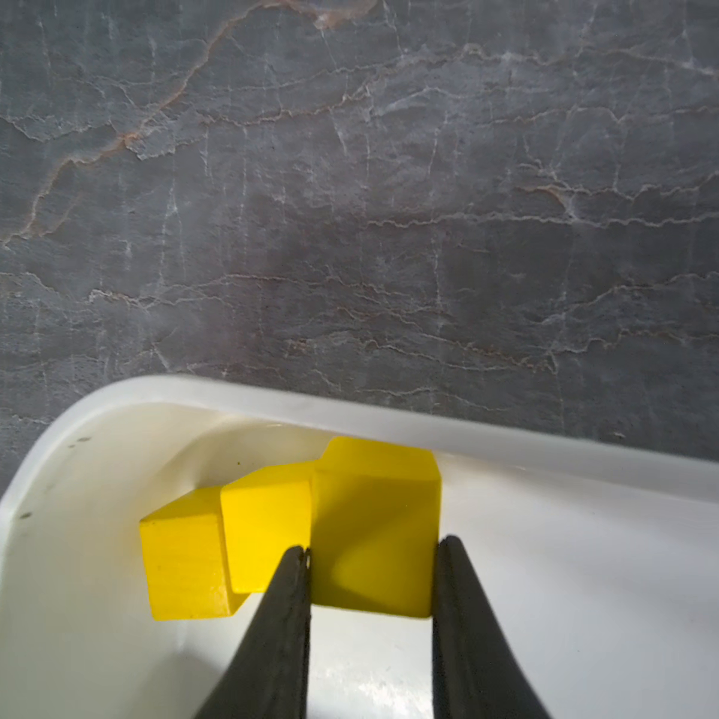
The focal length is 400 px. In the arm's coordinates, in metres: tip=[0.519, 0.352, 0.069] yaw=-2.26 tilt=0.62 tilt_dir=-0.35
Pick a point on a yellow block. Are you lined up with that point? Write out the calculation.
Yellow block: at (372, 536)
Spot straight below the gripper: (365, 577)
Gap right in the image ≈ 0.004 m
Gap up in the image ≈ 0.012 m
Image right, in the arm's axes = (cos(yaw), sin(yaw)) = (cos(-2.26), sin(-2.26)) = (-0.636, -0.772)
Image up, in the arm's axes = (-sin(yaw), cos(yaw)) = (0.772, -0.636)
Move = gap right · image right + gap up · image up = 0.004 · (-0.636, -0.772) + 0.012 · (0.772, -0.636) = (0.007, -0.011) m
Target = tip + move = (0.519, 0.352) + (0.007, -0.011) = (0.526, 0.341) m
Length of the move = √(0.007² + (-0.011)²) = 0.013 m
Lined up (within 0.02 m)? 0.013 < 0.02, so yes
